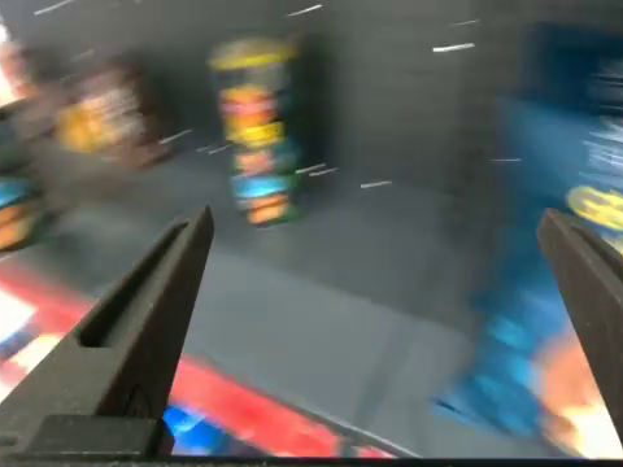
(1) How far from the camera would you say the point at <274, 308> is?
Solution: Close to 426 mm.
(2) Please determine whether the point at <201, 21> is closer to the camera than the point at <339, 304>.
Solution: no
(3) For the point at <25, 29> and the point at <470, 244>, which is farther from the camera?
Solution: The point at <25, 29> is farther.
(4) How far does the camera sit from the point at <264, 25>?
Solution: About 503 mm from the camera.
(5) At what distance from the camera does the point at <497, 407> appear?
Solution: I'd say 307 mm.
